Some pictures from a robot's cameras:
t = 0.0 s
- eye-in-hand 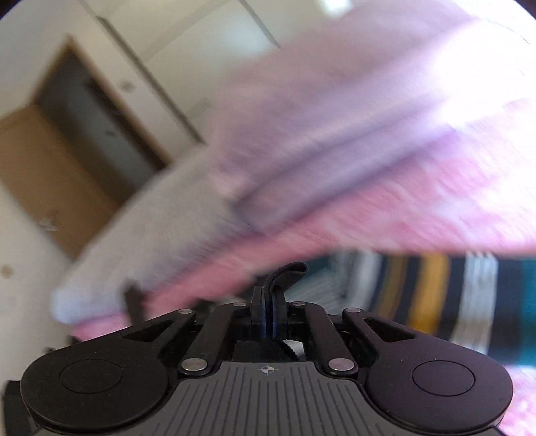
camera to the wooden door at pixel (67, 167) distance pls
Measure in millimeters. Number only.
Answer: 1634
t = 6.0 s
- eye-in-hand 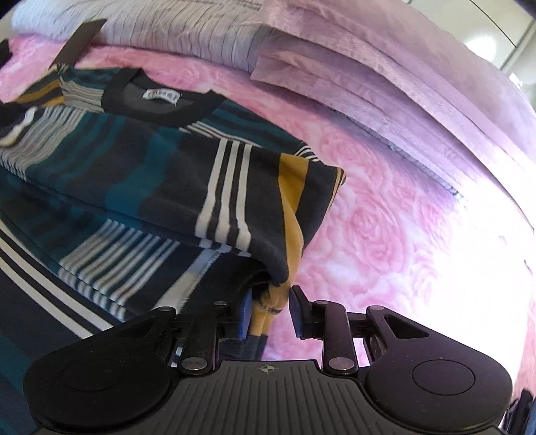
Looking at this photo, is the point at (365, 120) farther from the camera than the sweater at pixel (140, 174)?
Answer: Yes
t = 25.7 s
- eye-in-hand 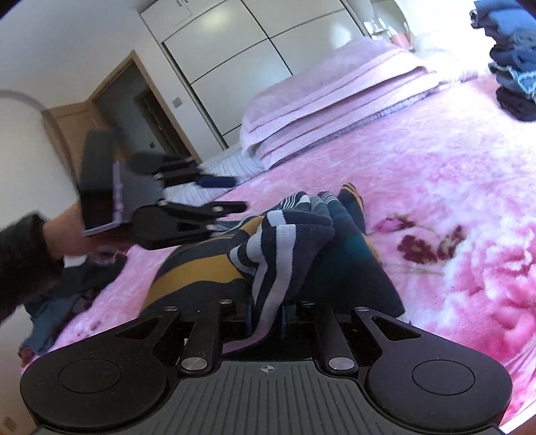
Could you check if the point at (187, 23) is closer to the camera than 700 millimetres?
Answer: No
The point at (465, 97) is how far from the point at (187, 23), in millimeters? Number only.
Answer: 2398
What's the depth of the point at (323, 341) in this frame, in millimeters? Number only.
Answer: 66
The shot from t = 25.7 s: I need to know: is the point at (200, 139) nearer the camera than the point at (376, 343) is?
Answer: No
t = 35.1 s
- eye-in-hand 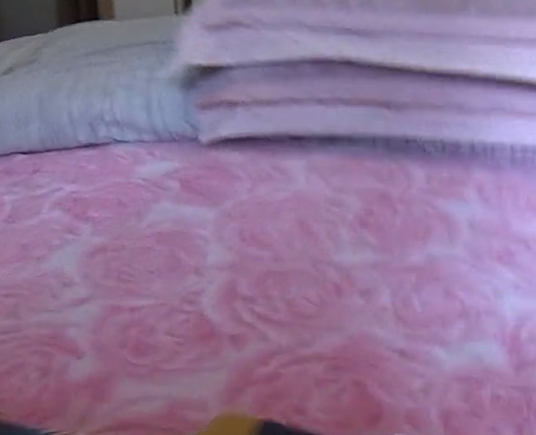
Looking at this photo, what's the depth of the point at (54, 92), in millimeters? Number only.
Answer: 844
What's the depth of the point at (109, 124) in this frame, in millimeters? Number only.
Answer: 815
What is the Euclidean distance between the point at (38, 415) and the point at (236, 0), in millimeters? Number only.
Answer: 554
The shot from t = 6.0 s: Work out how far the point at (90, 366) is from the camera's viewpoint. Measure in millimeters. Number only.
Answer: 45
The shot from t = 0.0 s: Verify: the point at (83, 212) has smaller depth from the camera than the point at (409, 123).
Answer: No
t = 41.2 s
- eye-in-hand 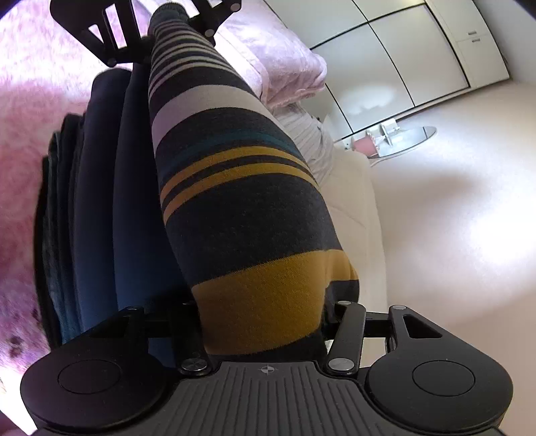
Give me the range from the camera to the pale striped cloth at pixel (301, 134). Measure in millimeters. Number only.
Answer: 784
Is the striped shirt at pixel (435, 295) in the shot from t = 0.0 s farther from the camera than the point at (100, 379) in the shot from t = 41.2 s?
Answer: Yes
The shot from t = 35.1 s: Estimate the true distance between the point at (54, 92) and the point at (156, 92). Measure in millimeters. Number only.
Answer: 165
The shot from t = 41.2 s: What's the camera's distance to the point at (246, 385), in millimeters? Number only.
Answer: 51
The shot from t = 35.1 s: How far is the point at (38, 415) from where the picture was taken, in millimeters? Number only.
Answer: 370
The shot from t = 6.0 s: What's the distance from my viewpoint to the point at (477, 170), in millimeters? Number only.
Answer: 267
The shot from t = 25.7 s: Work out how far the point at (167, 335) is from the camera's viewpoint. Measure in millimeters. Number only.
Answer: 69
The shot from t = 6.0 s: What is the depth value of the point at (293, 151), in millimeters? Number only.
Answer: 270
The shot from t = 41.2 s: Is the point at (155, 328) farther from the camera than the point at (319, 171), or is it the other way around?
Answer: point at (319, 171)
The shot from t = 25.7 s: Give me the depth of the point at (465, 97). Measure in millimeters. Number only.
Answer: 522
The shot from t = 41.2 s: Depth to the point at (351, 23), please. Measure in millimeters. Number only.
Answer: 1342
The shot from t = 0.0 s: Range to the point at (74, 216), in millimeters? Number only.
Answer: 1581
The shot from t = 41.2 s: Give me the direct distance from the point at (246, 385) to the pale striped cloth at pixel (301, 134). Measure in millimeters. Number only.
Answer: 823
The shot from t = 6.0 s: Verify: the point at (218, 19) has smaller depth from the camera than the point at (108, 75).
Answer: No
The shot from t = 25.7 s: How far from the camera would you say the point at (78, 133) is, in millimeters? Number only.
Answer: 1715
